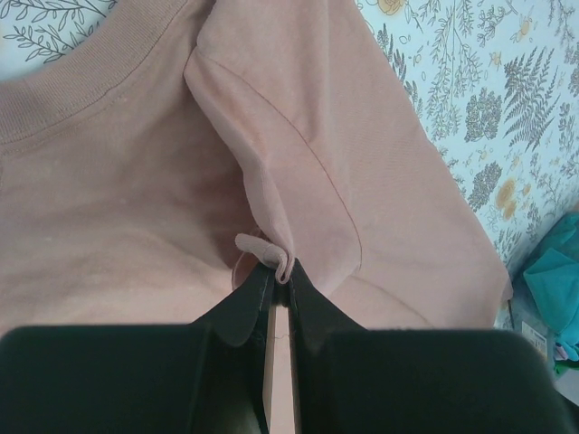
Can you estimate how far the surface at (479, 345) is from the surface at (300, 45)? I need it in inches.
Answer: 8 inches
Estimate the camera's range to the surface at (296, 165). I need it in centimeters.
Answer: 22 centimeters
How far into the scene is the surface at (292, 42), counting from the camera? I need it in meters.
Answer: 0.20 meters
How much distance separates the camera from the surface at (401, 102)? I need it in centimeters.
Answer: 28 centimeters
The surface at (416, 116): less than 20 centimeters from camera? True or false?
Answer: false
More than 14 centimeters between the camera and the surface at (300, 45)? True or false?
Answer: true
